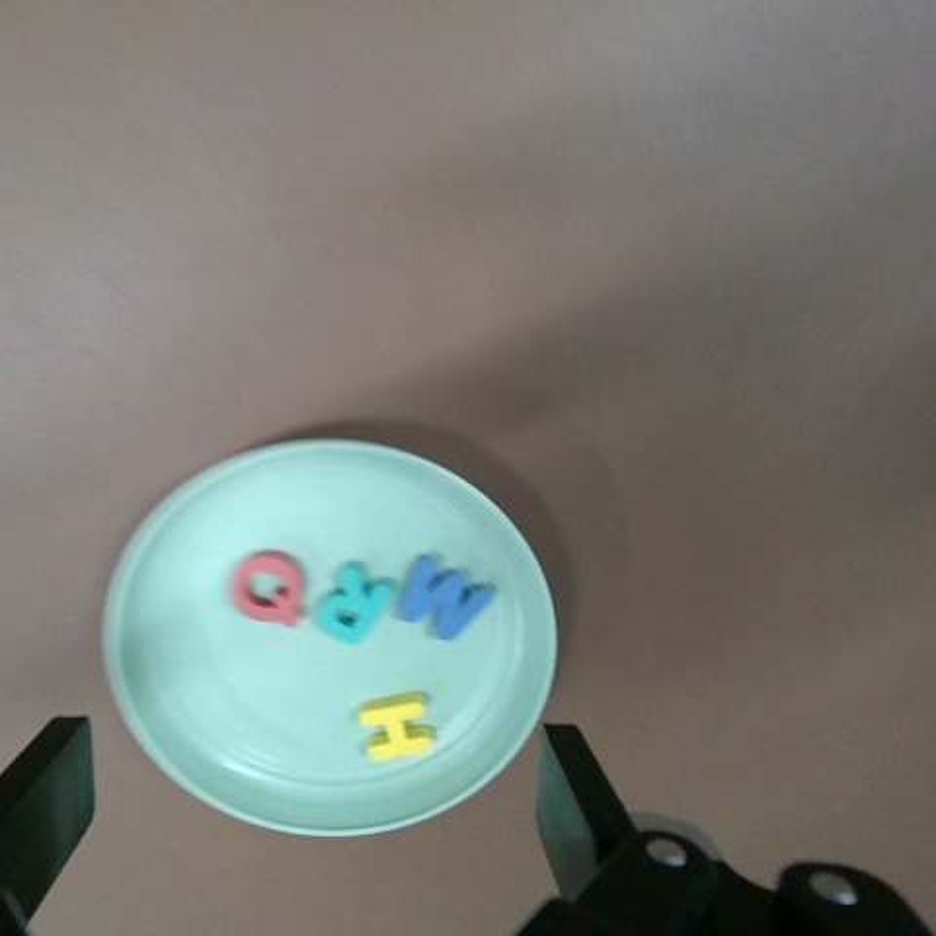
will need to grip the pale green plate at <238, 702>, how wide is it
The pale green plate at <238, 702> is roughly 20.0 centimetres across.
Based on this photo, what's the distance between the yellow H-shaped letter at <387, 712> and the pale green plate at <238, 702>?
Between the yellow H-shaped letter at <387, 712> and the pale green plate at <238, 702>, the distance is 7.3 centimetres.
